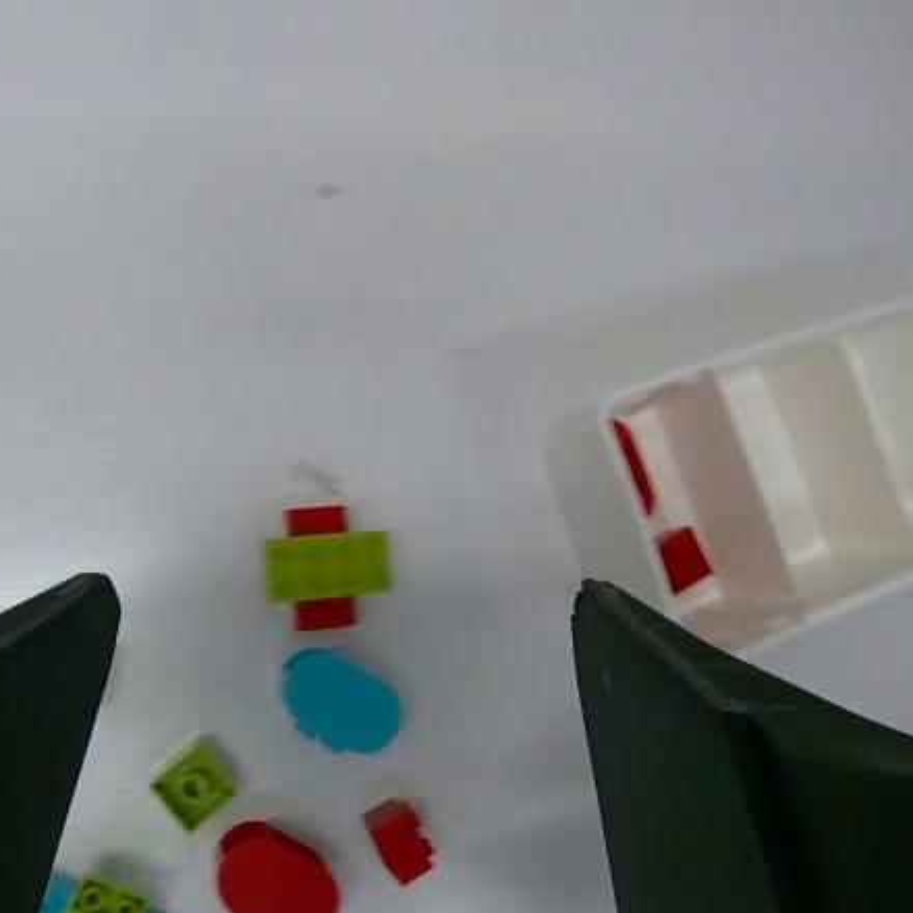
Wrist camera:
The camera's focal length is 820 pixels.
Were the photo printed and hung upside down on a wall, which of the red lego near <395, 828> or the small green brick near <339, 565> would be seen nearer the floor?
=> The small green brick
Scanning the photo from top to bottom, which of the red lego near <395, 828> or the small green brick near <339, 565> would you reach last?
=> The red lego
